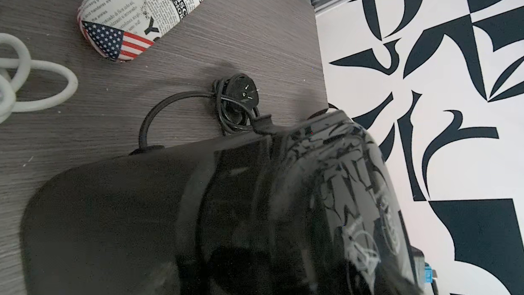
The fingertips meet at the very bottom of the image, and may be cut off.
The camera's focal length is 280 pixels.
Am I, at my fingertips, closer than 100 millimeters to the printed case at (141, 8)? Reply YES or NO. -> NO
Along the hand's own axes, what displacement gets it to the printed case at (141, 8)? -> left 124 millimeters / up 55 millimeters / forward 231 millimeters
